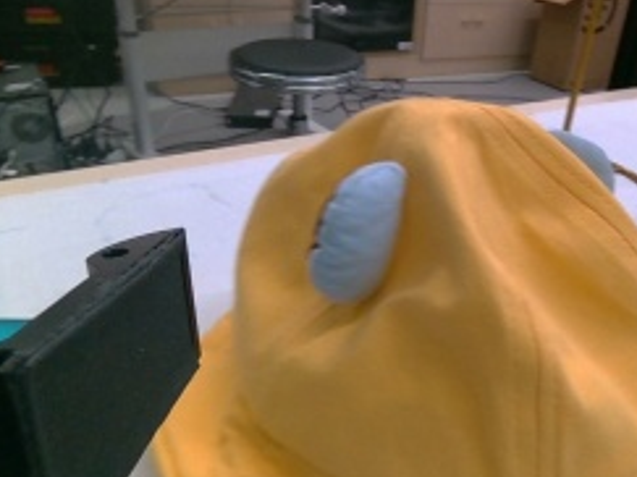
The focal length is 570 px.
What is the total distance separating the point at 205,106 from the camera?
2452 mm

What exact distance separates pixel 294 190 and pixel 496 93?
2.826 meters

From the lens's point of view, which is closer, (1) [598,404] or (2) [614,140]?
(1) [598,404]

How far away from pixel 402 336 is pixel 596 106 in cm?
54.8

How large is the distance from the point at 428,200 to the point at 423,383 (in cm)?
5.1

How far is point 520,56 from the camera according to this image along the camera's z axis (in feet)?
10.116

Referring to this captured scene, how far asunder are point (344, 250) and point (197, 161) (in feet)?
1.008

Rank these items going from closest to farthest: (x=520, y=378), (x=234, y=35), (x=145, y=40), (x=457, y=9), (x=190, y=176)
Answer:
(x=520, y=378), (x=190, y=176), (x=145, y=40), (x=234, y=35), (x=457, y=9)

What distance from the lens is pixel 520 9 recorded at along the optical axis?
2.933 m

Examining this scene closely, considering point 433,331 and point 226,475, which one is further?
point 226,475

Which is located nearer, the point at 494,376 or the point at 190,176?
the point at 494,376

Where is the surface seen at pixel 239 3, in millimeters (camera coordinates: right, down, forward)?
(-301, -922, 2280)

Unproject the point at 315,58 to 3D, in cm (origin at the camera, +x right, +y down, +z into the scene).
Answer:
(-0.3, -41.6, 132.3)

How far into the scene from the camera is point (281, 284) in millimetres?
197

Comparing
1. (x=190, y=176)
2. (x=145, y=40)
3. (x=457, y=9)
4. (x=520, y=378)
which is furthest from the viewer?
(x=457, y=9)

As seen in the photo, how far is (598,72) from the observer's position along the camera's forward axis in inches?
105.98

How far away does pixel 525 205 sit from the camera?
0.551 feet

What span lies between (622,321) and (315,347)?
94mm

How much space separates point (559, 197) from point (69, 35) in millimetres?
2668

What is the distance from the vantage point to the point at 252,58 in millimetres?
1306

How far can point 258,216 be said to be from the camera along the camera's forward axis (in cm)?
21.0

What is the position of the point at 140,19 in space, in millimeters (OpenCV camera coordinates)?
(-690, -864, 2348)

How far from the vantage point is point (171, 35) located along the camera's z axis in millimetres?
1757
